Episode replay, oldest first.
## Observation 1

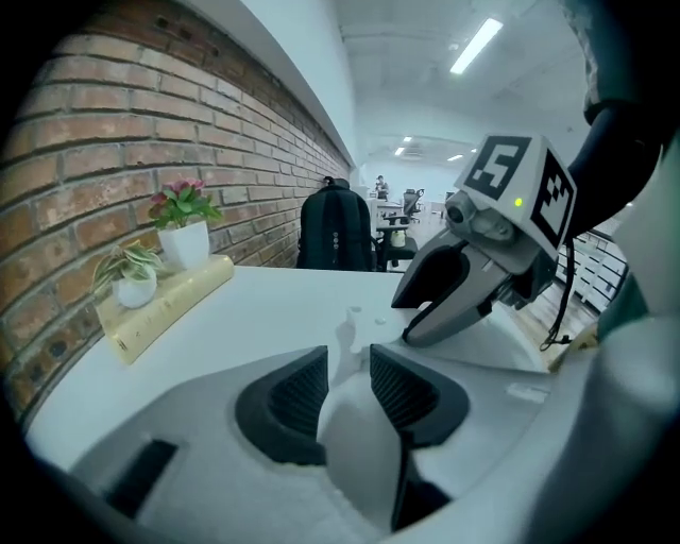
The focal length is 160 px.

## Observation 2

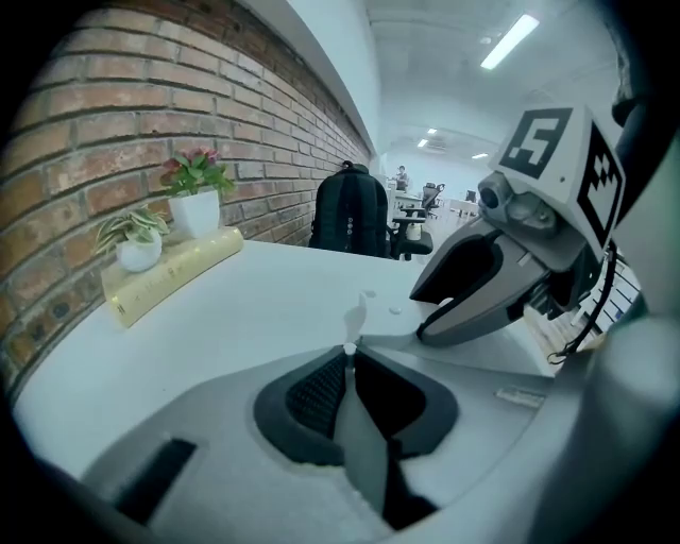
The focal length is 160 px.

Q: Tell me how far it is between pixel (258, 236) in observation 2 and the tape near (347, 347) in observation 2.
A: 52.0 cm
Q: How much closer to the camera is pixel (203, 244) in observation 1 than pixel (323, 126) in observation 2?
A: 53.9 cm
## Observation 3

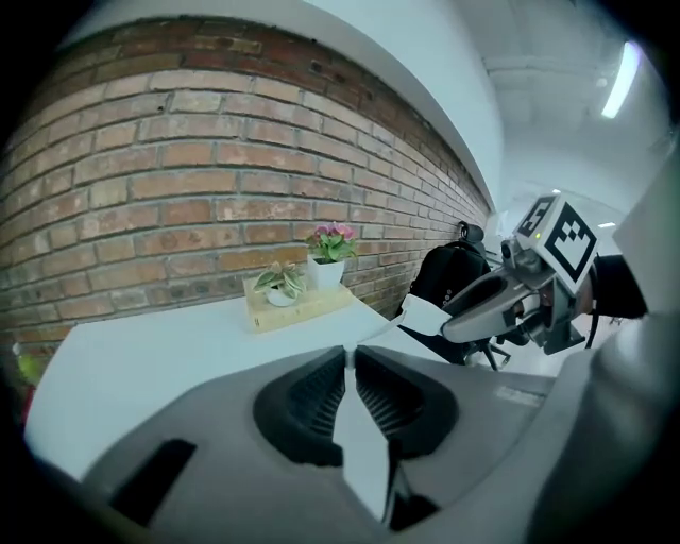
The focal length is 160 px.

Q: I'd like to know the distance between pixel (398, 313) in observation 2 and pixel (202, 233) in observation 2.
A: 30.0 cm
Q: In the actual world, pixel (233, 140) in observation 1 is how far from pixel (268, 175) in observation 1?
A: 21.2 cm
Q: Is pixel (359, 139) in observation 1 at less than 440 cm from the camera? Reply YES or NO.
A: YES
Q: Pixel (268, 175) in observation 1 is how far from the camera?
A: 56.3 cm
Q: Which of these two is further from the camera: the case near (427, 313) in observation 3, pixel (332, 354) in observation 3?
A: the case near (427, 313) in observation 3
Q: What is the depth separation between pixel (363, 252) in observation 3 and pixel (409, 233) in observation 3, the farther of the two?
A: 14.4 cm
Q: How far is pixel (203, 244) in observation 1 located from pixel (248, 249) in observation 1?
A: 29.6 cm
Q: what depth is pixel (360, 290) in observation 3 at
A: 64.6 cm
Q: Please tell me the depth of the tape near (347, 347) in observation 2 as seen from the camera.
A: 10.4 cm
